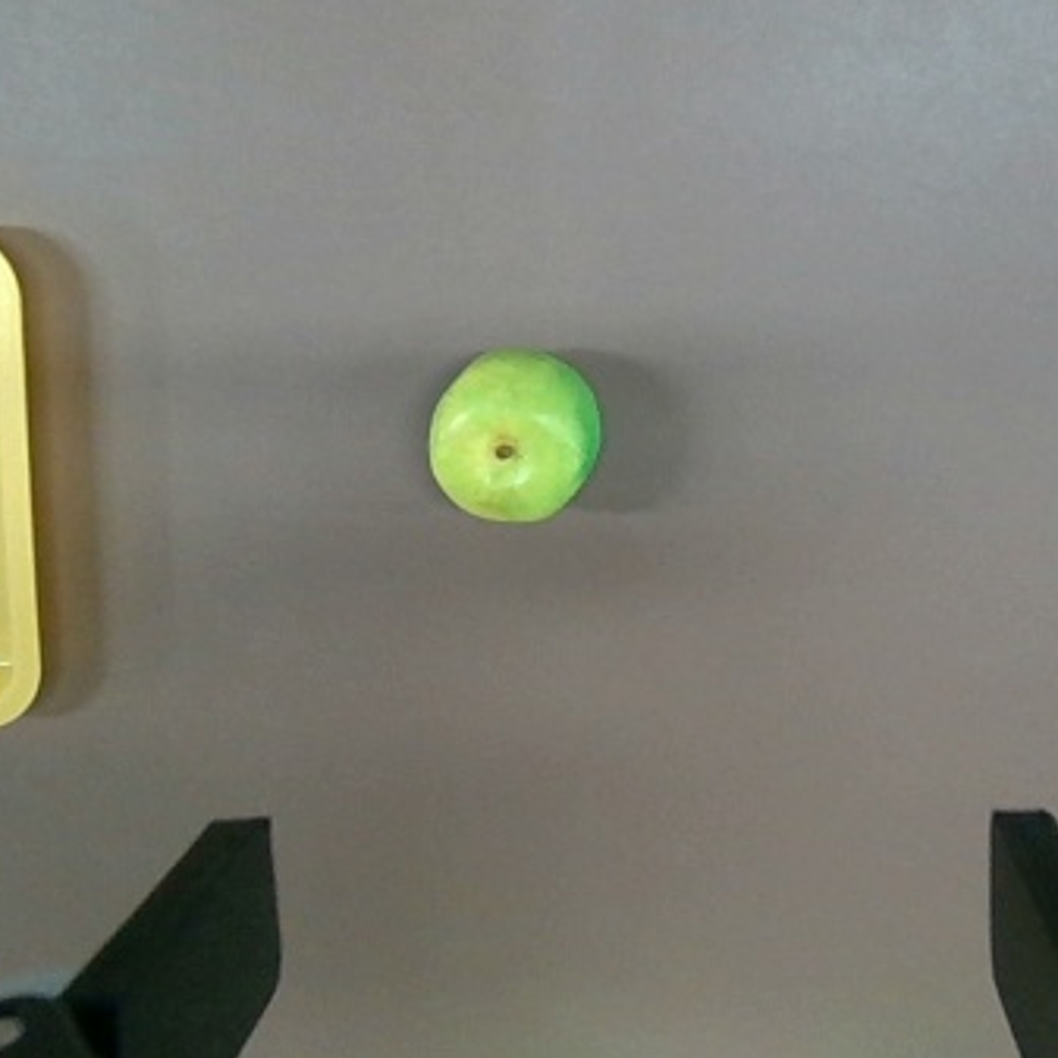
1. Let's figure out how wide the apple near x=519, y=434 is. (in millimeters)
About 78 mm.
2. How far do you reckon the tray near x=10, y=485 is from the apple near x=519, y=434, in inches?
About 10.8 in.
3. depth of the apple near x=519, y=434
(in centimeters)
About 54.7 cm.
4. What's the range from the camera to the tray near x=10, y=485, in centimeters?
About 60.6 cm.
